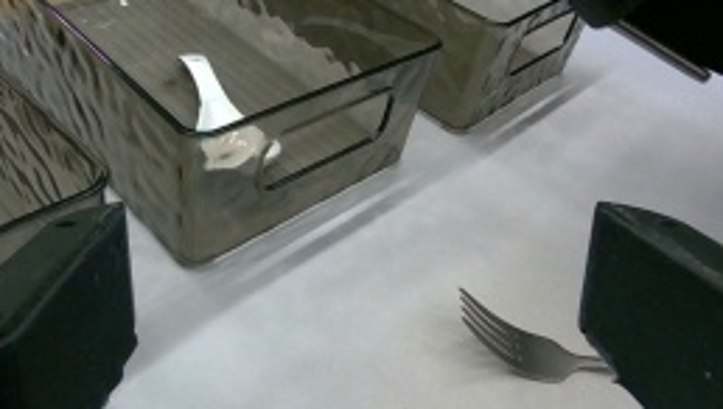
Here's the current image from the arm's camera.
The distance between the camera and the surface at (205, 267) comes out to 10.6 inches.
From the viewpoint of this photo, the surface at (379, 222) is 12.3 inches away.
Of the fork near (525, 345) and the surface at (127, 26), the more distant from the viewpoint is the surface at (127, 26).
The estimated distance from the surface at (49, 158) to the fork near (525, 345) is 8.3 inches.
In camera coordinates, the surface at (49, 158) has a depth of 8.7 inches.
